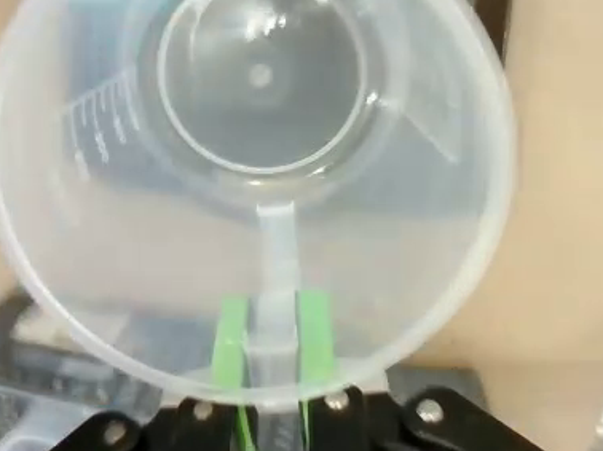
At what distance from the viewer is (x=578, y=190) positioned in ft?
1.31

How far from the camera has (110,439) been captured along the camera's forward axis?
101 mm

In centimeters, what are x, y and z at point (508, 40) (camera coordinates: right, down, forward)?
(13.2, -11.2, 33.4)

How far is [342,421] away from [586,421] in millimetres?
495

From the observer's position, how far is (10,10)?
0.37m

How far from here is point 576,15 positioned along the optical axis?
0.35 metres

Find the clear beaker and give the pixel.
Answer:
(254, 101)

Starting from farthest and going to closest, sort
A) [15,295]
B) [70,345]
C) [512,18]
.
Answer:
1. [15,295]
2. [70,345]
3. [512,18]

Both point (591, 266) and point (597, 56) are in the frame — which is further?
point (591, 266)

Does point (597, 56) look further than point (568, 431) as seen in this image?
No

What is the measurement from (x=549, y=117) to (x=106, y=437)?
1.209 ft

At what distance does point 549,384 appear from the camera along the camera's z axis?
0.47 meters

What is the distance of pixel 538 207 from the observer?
408mm

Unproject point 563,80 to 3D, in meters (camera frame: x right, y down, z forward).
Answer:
(0.186, -0.096, 0.369)

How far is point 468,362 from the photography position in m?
0.47

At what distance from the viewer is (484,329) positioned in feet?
1.49

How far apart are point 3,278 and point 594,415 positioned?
1.836 ft
